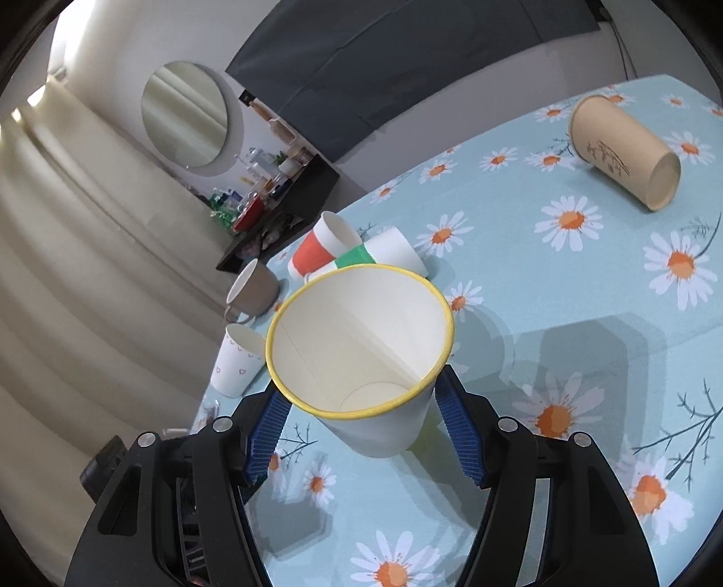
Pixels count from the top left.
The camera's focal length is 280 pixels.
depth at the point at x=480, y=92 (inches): 24.1
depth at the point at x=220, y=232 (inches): 50.0
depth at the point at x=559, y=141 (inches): 8.3
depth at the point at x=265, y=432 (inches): 3.3
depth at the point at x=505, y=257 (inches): 7.7
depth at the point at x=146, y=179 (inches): 38.9
